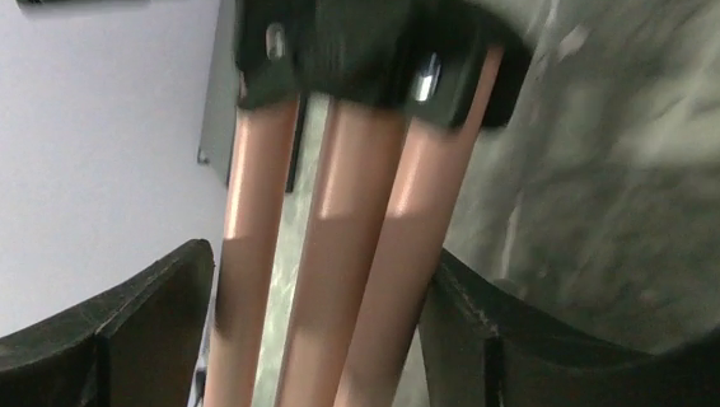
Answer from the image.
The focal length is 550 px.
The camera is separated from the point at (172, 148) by 0.62 m.
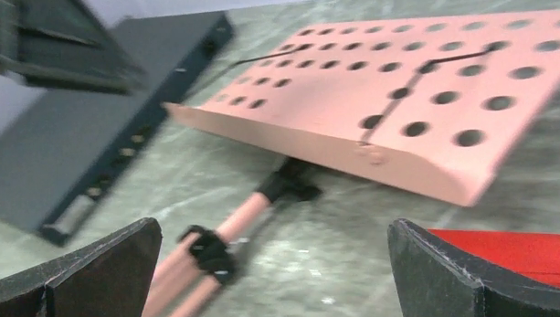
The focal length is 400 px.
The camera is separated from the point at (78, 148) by 0.55 m.
